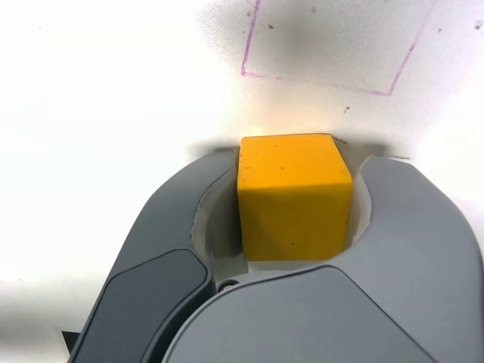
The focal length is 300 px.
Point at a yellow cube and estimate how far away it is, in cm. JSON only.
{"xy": [293, 200], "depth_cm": 10.3}
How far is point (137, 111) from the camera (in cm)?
13.1
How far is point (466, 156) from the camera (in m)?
0.138
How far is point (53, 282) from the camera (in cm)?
20.2
